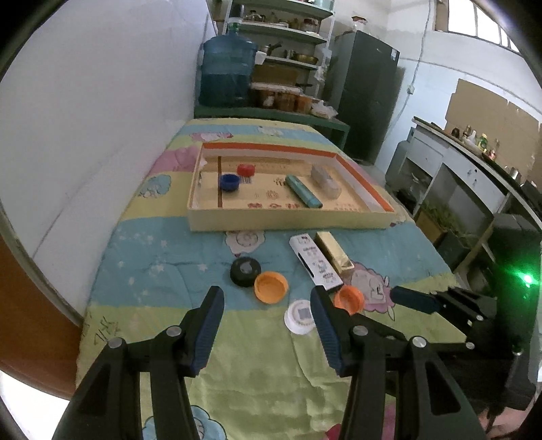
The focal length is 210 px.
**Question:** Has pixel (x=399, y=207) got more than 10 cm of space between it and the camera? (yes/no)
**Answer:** yes

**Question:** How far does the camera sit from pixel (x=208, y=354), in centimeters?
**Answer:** Roughly 8.0 cm.

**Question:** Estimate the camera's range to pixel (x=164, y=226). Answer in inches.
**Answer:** 9.0 in from the camera.

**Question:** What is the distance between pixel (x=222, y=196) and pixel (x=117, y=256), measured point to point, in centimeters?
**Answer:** I'd say 16.3 cm.

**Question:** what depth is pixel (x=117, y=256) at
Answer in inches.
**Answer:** Close to 7.3 in.

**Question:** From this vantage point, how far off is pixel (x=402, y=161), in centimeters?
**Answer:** 138.8 cm or so.

